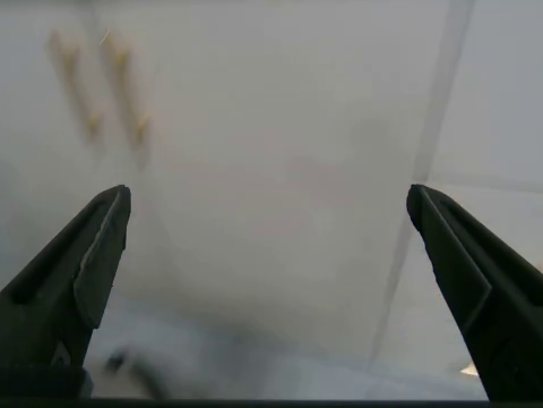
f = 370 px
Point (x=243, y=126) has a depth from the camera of 43.6cm.
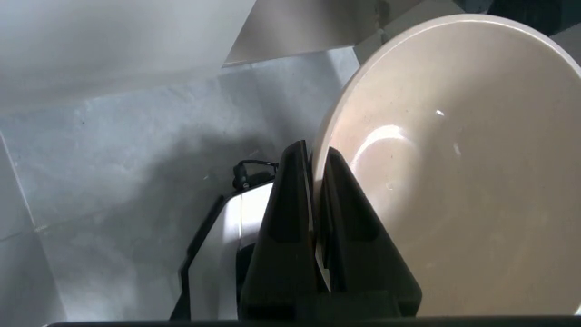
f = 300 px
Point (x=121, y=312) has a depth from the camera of 68.1cm.
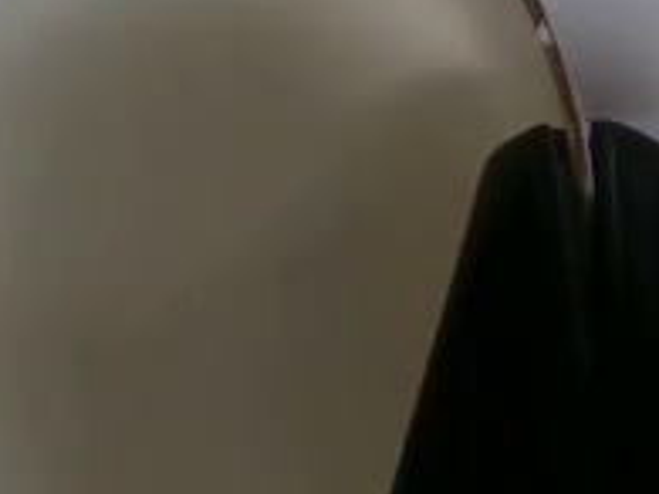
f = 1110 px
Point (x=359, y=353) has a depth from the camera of 17.1cm.
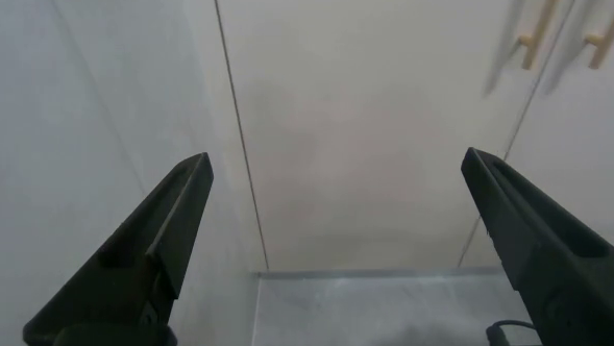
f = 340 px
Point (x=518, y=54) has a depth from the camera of 40.4cm.
